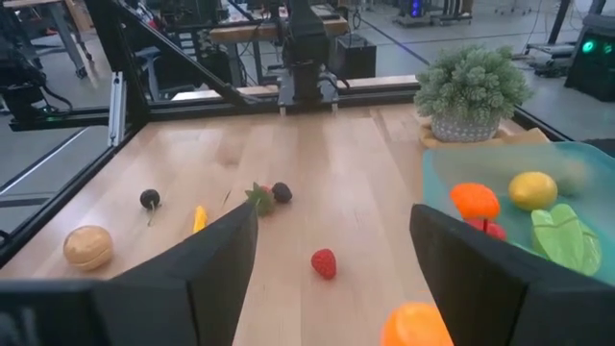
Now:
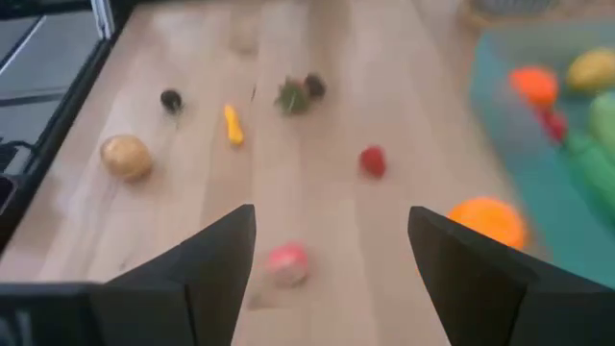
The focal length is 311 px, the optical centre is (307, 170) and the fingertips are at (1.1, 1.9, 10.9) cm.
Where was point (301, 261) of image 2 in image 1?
out of view
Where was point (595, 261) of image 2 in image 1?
out of view
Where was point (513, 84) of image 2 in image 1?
[456, 196]
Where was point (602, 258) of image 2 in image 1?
out of view
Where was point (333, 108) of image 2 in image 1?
[297, 214]
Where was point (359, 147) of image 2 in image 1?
[314, 250]
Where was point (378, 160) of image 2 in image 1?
[328, 263]
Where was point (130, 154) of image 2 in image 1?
[92, 243]
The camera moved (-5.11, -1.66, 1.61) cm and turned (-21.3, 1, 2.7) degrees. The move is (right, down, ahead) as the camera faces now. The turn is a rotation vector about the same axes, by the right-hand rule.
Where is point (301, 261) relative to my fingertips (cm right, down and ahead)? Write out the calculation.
In image 1: out of view, so can't triangulate
Estimated depth ≈ 24.2 cm
Right of the camera = (x - centre x) × depth / focal length = (301 - 307) × 24.2 / 311 = -0.5 cm
Down from the camera = (y - centre y) × depth / focal length = (261 - 170) × 24.2 / 311 = 7.1 cm
From the fingertips = (right, down, depth) - fingertips = (-0.5, 7.1, 24.2) - (1.1, 1.9, 10.9) = (-1.6, 5.2, 13.3) cm
Between the fingers? no
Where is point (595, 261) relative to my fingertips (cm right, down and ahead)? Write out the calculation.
In image 1: out of view, so can't triangulate
Estimated depth ≈ 20.0 cm
Right of the camera ≈ 18.8 cm
Down from the camera ≈ 6.0 cm
From the fingertips = (right, down, depth) - fingertips = (18.8, 6.0, 20.0) - (1.1, 1.9, 10.9) = (17.7, 4.1, 9.1) cm
Between the fingers? no
